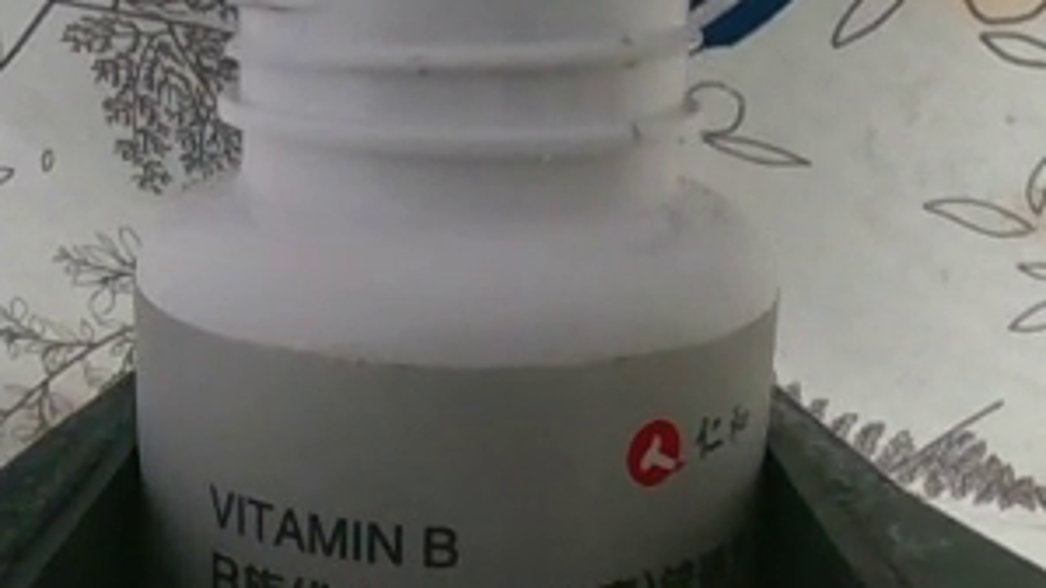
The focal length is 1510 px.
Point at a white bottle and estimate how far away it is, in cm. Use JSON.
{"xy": [460, 295], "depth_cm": 9.8}
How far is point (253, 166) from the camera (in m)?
0.11
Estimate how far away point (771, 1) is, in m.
0.13
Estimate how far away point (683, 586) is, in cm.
10.8
